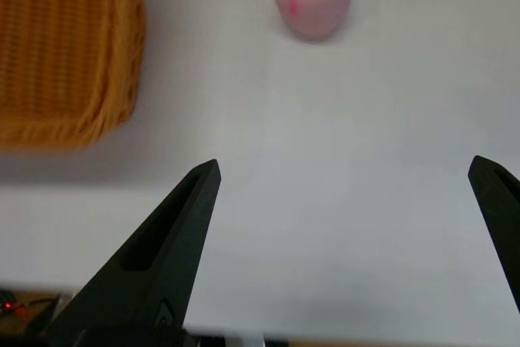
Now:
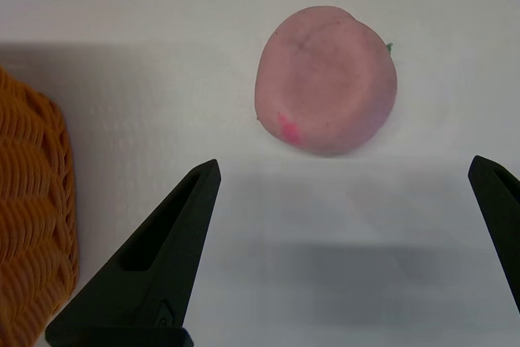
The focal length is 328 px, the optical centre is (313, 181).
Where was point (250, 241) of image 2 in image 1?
[244, 114]
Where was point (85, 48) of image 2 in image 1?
out of view
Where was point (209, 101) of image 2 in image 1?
[227, 23]
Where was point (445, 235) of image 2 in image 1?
[378, 119]
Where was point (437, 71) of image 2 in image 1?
[374, 19]
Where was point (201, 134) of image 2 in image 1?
[219, 42]
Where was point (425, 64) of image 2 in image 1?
[367, 14]
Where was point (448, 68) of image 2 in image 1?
[381, 18]
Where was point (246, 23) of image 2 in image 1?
out of view
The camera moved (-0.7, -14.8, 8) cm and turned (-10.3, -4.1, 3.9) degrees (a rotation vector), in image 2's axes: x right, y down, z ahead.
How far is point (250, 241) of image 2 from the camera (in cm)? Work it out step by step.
Same point in image 1: (244, 114)
Lens distortion: small
Corrected for the turn = (244, 114) rotated by (10.3, 4.1, -3.9) degrees = (259, 55)
Shift in y = 55 - 241 = -186 px
Pixels from centre = 55 - 181 = -126 px
Depth = (focal length * move down - pixels from centre * move ahead) / shift = (328 * (-14.8) - (-126) * 8) / (-186) = (-4854.4 - (-1008)) / (-186) = -3846.4 / (-186) = 20.7 cm
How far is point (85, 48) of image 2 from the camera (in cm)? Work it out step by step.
Same point in image 1: out of view, so can't triangulate
Estimated depth ~ 20.2 cm
